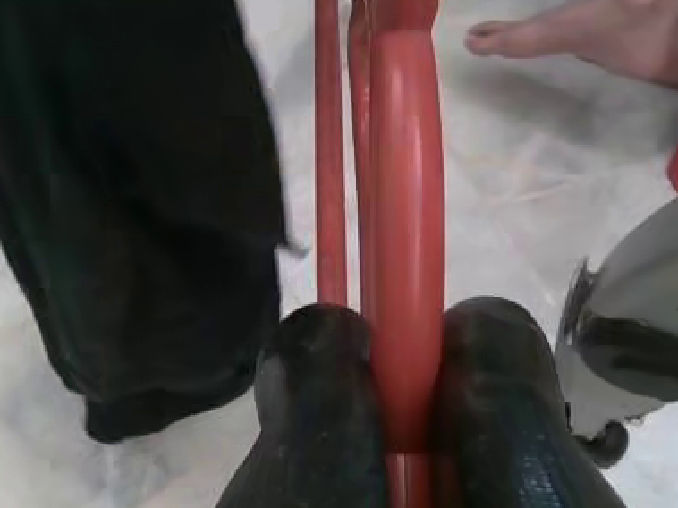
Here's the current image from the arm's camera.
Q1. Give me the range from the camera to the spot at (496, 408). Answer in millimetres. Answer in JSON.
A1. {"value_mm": 70}

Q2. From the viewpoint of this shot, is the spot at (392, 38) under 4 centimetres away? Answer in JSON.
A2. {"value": false}

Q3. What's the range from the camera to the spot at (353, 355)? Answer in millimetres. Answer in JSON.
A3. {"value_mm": 82}

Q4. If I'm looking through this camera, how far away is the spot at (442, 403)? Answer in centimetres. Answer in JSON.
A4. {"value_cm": 7.7}

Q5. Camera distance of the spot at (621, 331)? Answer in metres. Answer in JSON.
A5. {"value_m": 0.422}

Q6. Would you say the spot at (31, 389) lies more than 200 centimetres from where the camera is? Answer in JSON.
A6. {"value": false}

